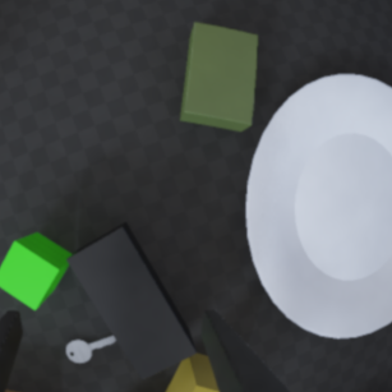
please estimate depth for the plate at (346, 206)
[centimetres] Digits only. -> 28.9
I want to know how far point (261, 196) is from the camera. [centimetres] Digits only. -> 26.3
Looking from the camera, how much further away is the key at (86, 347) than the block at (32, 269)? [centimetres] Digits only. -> 5.2
